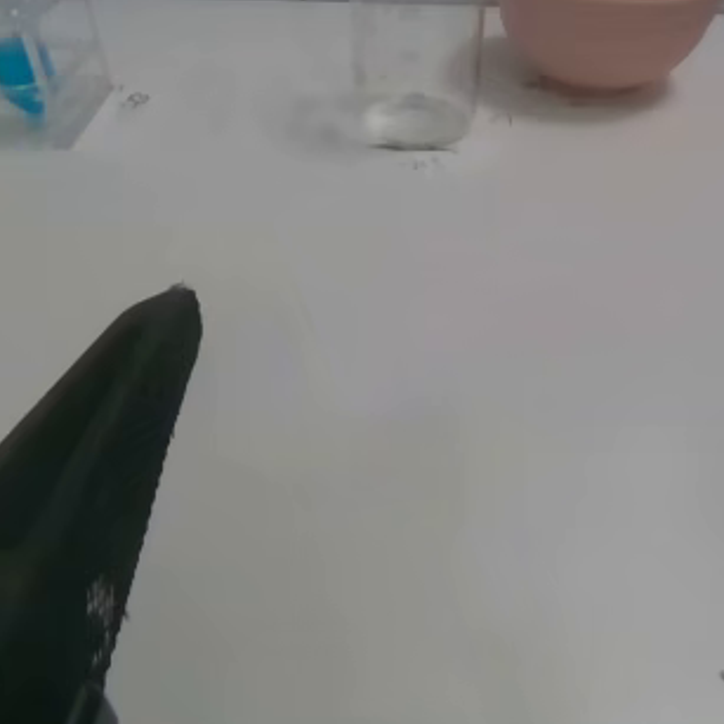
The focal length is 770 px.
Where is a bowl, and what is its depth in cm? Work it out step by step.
Position in the image: (578, 34)
Edge pixels: (501, 10), (715, 10)
Apparent size = 715 − 501 = 214 px
Real size ≈ 12.6 cm
Distance from the camera = focal length × real size ÷ apparent size = 770 × 12.6 ÷ 214 = 45.3 cm
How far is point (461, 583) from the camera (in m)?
0.245
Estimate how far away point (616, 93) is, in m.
0.510
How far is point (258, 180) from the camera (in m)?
0.420
